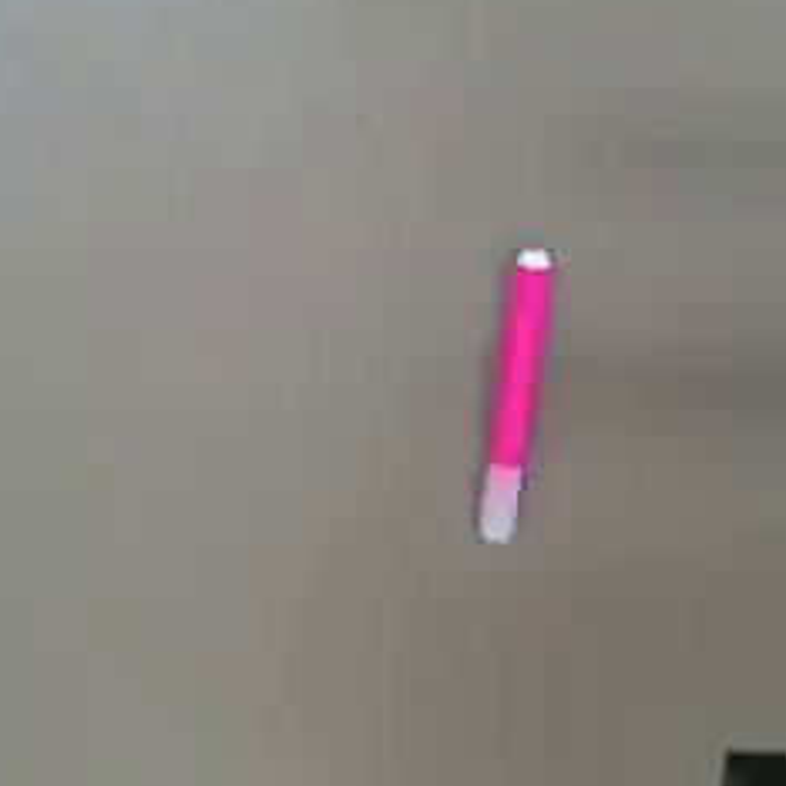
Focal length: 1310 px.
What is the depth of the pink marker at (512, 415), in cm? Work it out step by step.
True span ≈ 13.5 cm
Endpoints: (493, 543), (538, 251)
Span in the image = sqrt((538 - 493)^2 + (543 - 251)^2) = 295 px
Distance = focal length * true span / span in the image = 1310 * 13.5 / 295 = 59.9 cm
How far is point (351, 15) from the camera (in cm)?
55.4
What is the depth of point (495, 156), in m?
0.567
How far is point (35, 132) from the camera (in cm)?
56.5
